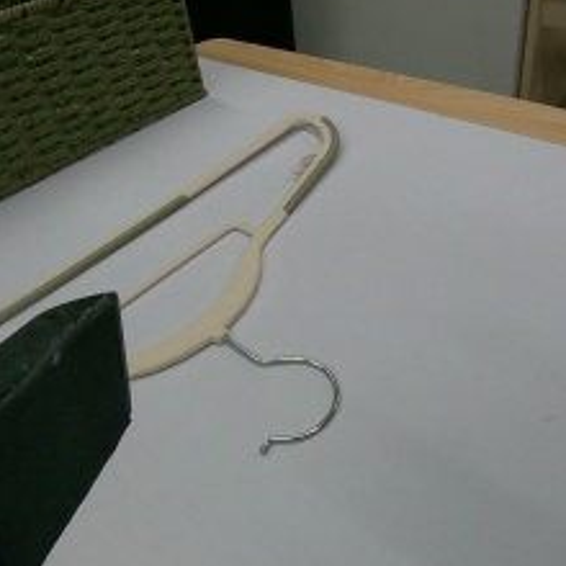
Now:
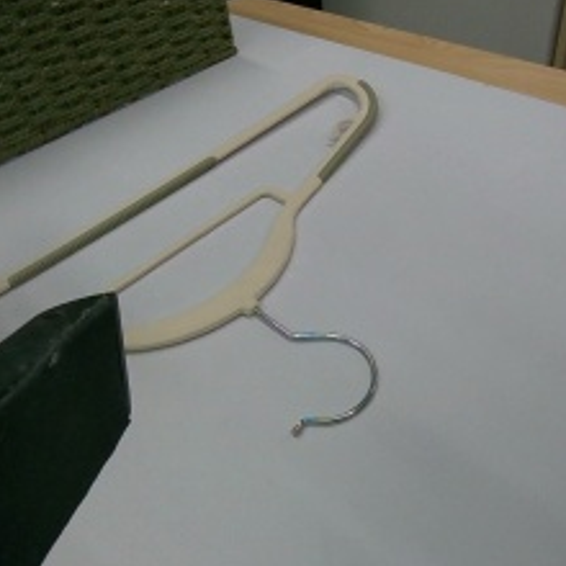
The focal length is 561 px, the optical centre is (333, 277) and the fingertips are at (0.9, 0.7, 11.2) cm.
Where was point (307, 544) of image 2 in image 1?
[276, 554]
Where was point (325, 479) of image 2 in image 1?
[292, 493]
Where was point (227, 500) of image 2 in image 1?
[200, 518]
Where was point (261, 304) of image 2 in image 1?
[230, 333]
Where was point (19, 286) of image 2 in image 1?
out of view
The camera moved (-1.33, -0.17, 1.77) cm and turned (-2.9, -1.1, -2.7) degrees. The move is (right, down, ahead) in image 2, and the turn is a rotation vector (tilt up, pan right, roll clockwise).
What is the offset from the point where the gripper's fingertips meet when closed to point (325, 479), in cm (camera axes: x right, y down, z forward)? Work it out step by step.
In image 1: (292, 493)
Lens distortion: small
Corrected for the turn = (292, 493) rotated by (2.9, 1.1, 2.7) degrees = (294, 459)
Shift in x = 294 - 325 = -31 px
Pixels from centre = 294 - 333 = -39 px
Depth = (focal length * move right - pixels from centre * move ahead) / shift = (561 * (-1.33) - (-39) * 1.77) / (-31) = (-746.13 - (-69.03)) / (-31) = -677.1 / (-31) = 21.8 cm
Right of the camera = (x - centre x) * depth / focal length = (325 - 333) * 21.8 / 561 = -0.3 cm
Down from the camera = (y - centre y) * depth / focal length = (479 - 277) * 21.8 / 561 = 7.8 cm
From the fingertips = (right, down, depth) - fingertips = (-0.3, 7.8, 21.8) - (0.9, 0.7, 11.2) = (-1.2, 7.1, 10.6) cm
Between the fingers? no
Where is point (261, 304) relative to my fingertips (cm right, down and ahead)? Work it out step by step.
In image 1: (230, 333)
Lens distortion: small
Corrected for the turn = (230, 333) rotated by (2.9, 1.1, 2.7) degrees = (240, 300)
Shift in x = 240 - 261 = -21 px
Pixels from centre = 240 - 333 = -93 px
Depth = (focal length * move right - pixels from centre * move ahead) / shift = (561 * (-1.33) - (-93) * 1.77) / (-21) = (-746.13 - (-164.61)) / (-21) = -581.52 / (-21) = 27.7 cm
Right of the camera = (x - centre x) * depth / focal length = (261 - 333) * 27.7 / 561 = -3.6 cm
Down from the camera = (y - centre y) * depth / focal length = (304 - 277) * 27.7 / 561 = 1.3 cm
From the fingertips = (right, down, depth) - fingertips = (-3.6, 1.3, 27.7) - (0.9, 0.7, 11.2) = (-4.5, 0.6, 16.5) cm
Between the fingers? no
